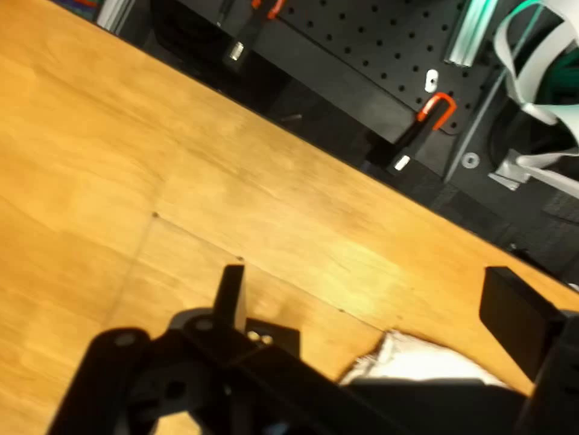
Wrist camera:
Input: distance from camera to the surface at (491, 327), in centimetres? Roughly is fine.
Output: roughly 15 cm
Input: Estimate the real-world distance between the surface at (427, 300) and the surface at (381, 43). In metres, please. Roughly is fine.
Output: roughly 0.29 m
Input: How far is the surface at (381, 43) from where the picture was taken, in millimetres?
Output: roughly 502 mm
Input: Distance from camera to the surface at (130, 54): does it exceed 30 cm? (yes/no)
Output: yes
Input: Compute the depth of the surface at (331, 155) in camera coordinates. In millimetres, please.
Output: roughly 444 mm
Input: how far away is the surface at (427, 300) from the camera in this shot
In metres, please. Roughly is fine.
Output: roughly 0.49 m
